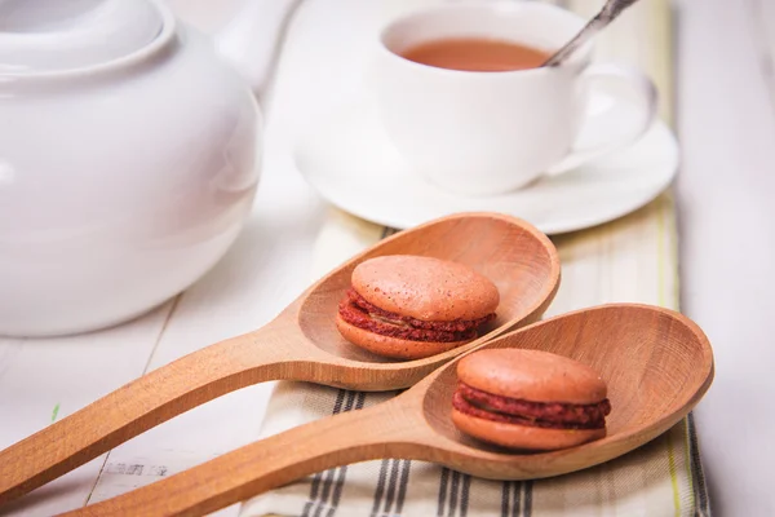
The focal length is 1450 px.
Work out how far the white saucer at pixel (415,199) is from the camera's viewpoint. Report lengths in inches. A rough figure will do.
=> 22 inches
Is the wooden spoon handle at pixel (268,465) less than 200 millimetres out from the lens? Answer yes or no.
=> No
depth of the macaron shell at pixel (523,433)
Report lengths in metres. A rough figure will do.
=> 0.38 metres
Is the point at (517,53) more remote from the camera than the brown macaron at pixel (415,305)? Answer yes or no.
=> Yes
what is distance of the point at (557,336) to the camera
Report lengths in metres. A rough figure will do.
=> 0.43 metres
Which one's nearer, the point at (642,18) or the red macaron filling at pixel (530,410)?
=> The red macaron filling at pixel (530,410)
